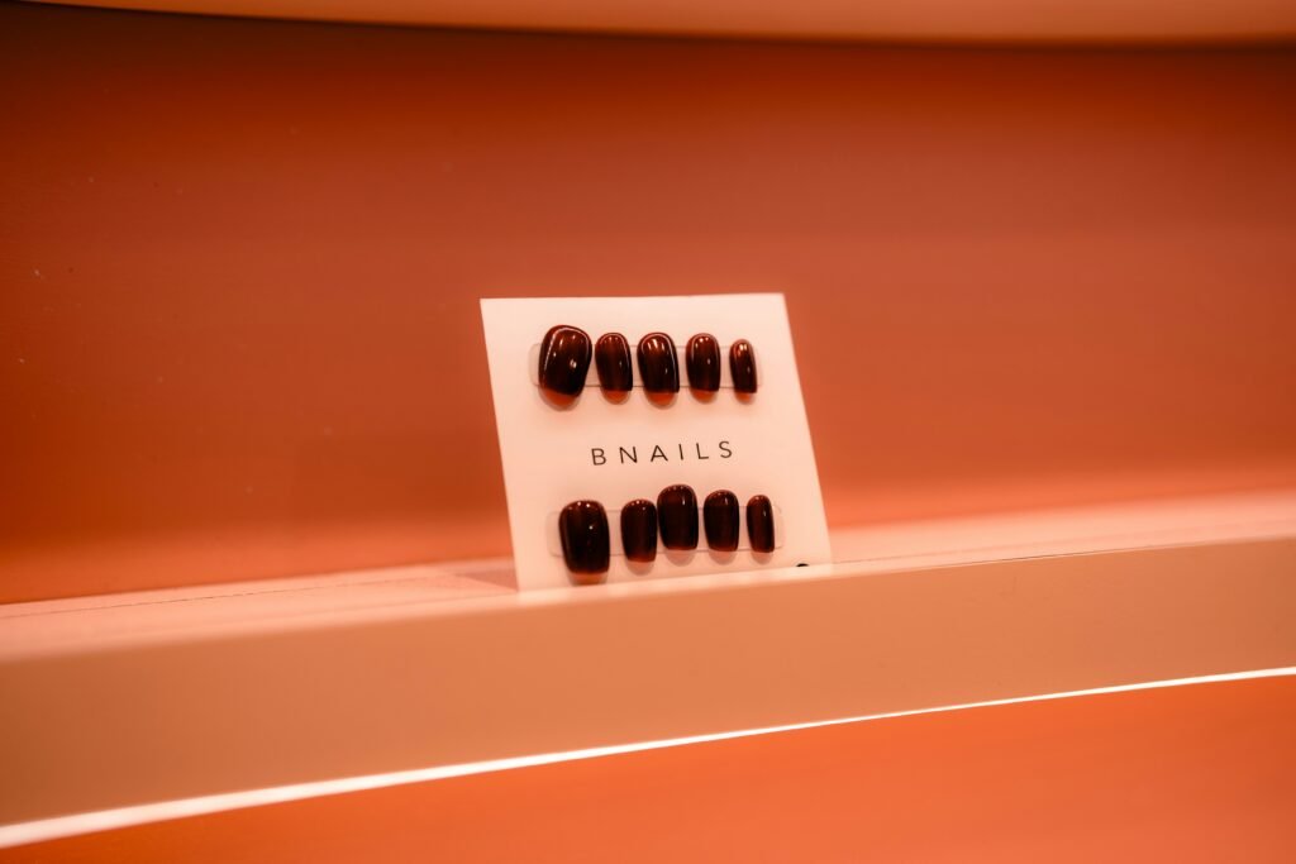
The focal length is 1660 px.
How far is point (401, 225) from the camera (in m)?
0.460
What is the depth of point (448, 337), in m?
0.462
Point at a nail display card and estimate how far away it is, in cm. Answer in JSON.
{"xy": [652, 434], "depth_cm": 37.5}
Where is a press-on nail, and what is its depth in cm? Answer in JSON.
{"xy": [563, 364], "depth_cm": 36.8}
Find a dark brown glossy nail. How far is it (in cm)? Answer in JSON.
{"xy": [585, 542], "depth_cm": 35.6}
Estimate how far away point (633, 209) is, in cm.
48.4
